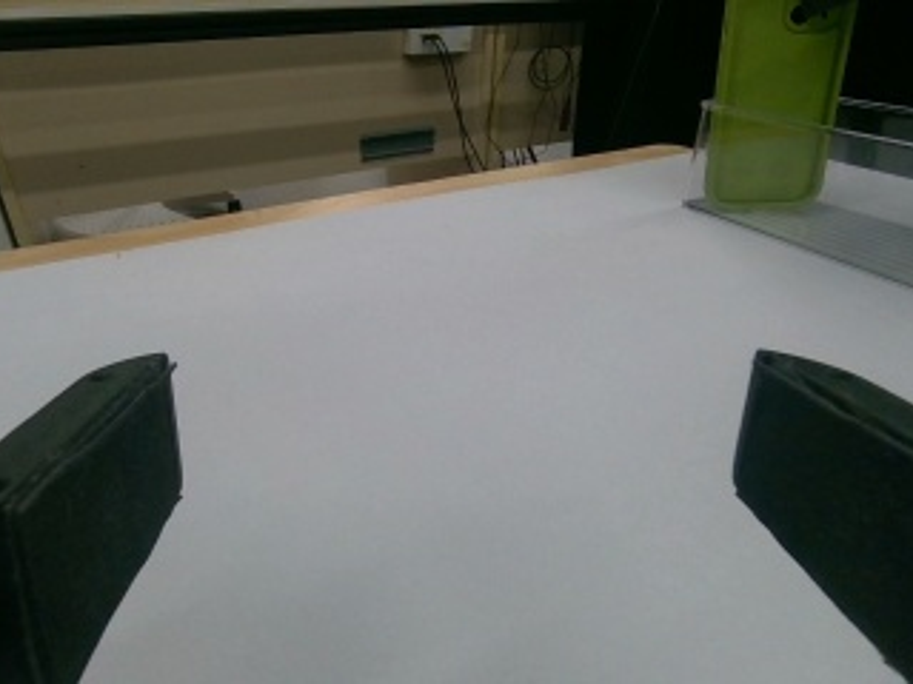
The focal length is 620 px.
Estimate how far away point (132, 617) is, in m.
0.170
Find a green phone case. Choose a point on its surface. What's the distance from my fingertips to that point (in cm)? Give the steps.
Where the fingertips would meet: at (441, 383), depth ≈ 11.4 cm
Green phone case: at (786, 49), depth ≈ 40.9 cm
Forward = object depth − fingertip depth = 40.9 − 11.4 = 29.5 cm
Right of the fingertips ≈ 25.5 cm
Down from the fingertips ≈ -20.3 cm
Total distance = √(forward² + right² + down²) = √(29.5² + 25.5² + (-20.3)²) = 44.0 cm
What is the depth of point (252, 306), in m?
0.328
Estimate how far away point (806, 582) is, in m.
0.177
